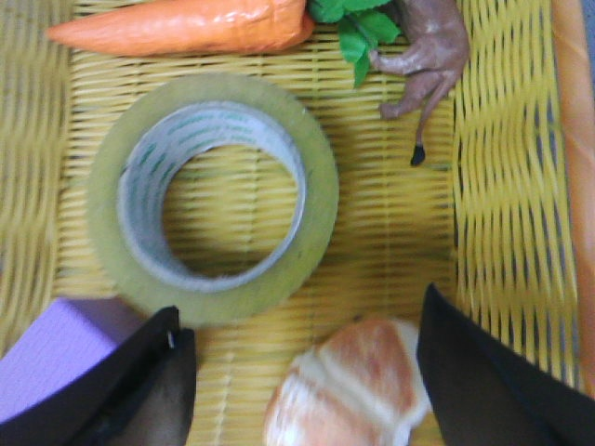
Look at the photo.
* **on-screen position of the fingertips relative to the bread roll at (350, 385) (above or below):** above
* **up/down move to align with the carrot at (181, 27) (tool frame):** 7.7 centimetres up
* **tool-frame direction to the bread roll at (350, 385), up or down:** down
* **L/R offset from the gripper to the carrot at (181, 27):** 6.2 centimetres left
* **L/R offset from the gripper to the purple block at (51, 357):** 9.5 centimetres left
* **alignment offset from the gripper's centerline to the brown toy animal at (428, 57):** 6.5 centimetres right, then 6.2 centimetres up
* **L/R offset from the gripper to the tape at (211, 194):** 5.0 centimetres left
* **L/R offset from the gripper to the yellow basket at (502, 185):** 9.5 centimetres right
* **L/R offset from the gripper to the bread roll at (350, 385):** 1.9 centimetres right
